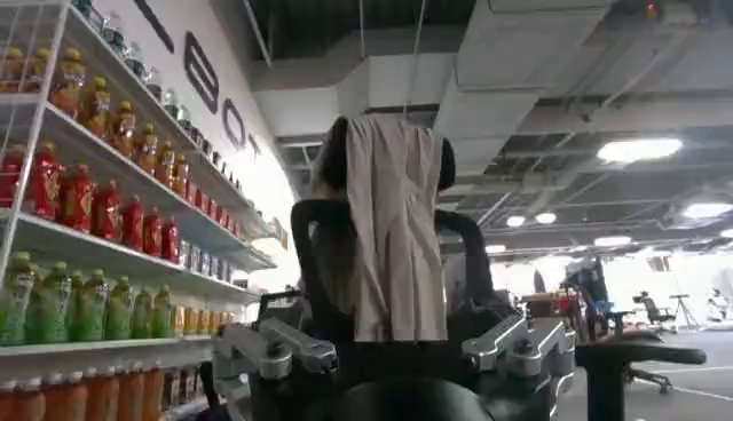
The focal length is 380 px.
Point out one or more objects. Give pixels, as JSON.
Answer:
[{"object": "beige cloth", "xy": [395, 230]}]

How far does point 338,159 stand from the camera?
1.634 ft
